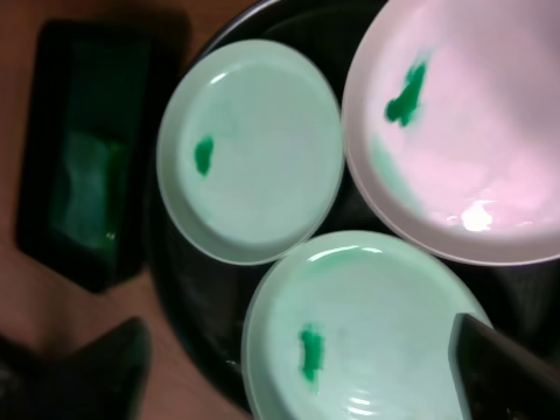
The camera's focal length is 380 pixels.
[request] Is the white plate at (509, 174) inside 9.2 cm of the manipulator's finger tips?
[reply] Nope
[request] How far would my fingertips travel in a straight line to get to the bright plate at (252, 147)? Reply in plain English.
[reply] I'd put it at 25.3 cm.
